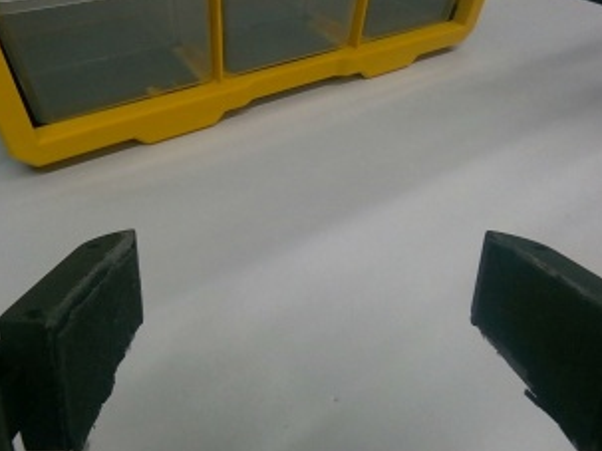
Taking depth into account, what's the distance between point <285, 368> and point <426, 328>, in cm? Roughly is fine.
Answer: 7 cm
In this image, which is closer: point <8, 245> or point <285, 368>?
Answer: point <285, 368>
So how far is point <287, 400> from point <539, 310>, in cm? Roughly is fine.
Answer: 12 cm
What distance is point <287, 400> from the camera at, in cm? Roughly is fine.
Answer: 18 cm
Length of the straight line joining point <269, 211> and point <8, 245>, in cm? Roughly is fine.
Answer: 14 cm
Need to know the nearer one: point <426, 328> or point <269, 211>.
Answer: point <426, 328>
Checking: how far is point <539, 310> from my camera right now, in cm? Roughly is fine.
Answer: 8 cm
